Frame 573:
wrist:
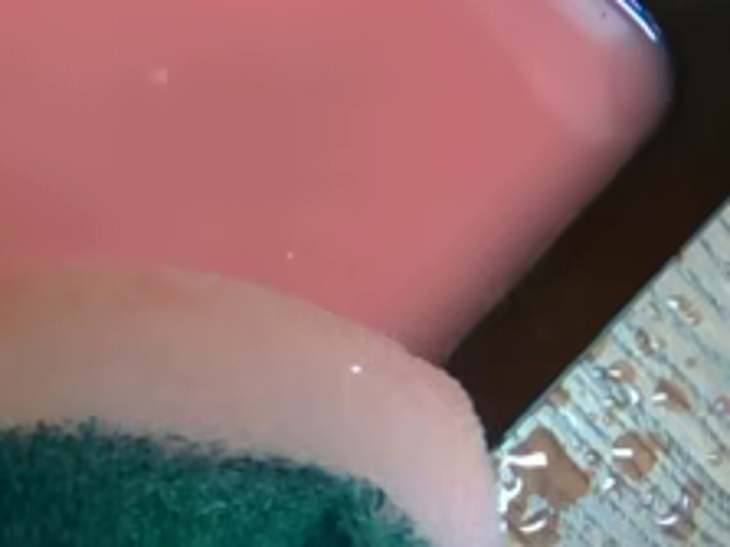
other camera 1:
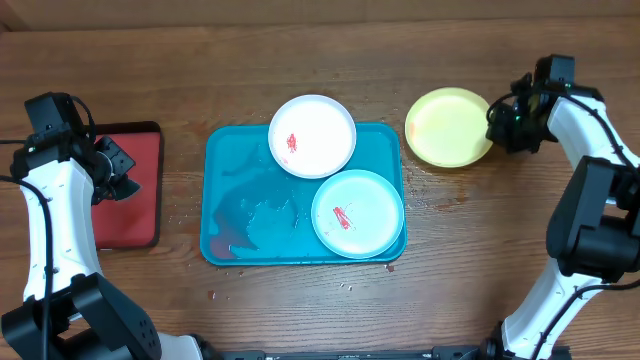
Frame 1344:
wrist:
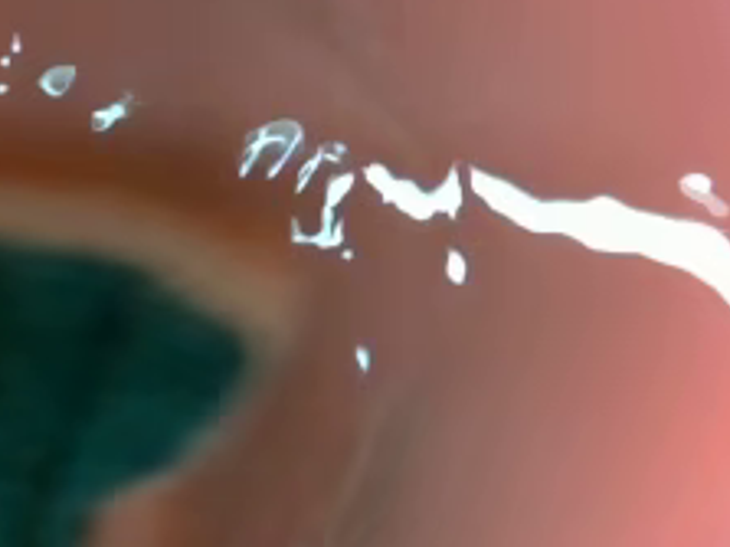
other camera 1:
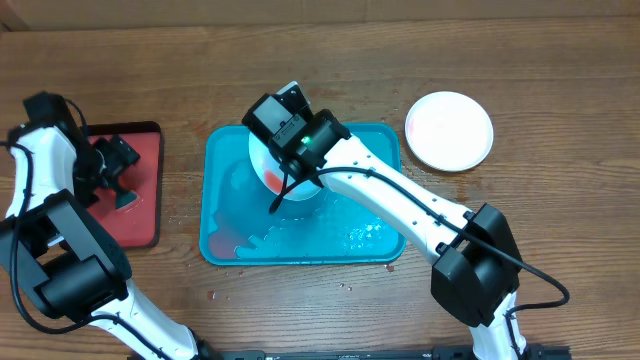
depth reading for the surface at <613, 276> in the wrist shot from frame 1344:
5.3 inches
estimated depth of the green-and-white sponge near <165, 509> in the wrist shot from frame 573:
2.8 inches
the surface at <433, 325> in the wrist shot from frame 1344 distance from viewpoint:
5.2 inches
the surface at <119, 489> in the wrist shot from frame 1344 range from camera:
4.8 inches
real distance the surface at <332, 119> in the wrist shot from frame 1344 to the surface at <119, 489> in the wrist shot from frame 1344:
1.9 inches
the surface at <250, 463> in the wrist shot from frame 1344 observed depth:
5.1 inches
